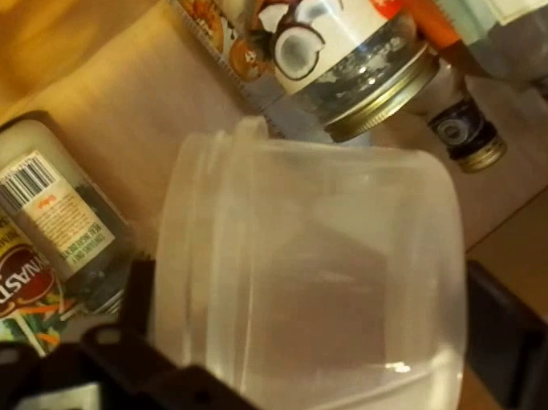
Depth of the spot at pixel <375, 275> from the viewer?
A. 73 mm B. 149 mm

B.

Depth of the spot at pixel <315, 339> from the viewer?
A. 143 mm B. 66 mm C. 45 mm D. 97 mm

A.

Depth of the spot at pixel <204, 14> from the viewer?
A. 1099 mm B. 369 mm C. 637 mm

B.

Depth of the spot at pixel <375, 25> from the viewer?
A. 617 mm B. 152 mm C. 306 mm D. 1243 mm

C.

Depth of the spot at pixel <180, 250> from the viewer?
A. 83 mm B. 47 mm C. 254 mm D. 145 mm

D.

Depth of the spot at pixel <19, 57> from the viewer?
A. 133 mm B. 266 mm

B.

